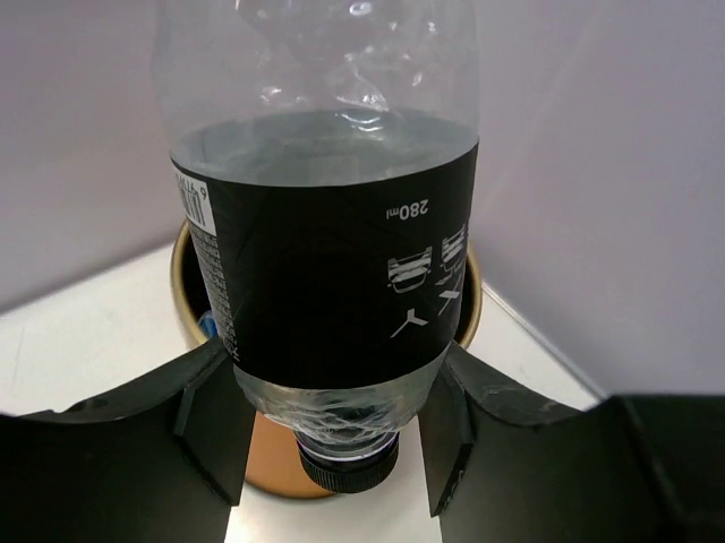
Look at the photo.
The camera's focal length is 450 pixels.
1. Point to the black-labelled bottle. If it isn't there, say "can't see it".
[334, 283]
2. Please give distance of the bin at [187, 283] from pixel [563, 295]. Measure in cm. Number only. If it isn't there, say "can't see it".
52.8
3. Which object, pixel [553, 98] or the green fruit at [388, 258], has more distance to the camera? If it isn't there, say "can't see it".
can't see it
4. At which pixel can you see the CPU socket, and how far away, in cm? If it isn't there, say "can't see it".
can't see it
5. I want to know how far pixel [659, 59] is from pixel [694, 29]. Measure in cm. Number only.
3.3
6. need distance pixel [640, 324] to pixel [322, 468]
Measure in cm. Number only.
57.2
